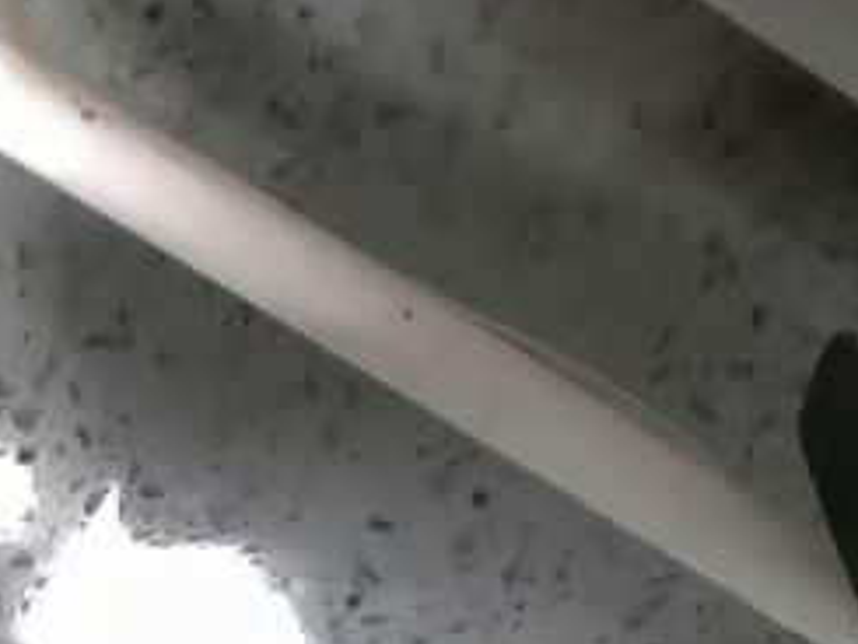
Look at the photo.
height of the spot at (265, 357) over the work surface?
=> 0.0 cm
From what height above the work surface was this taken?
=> 15.3 cm
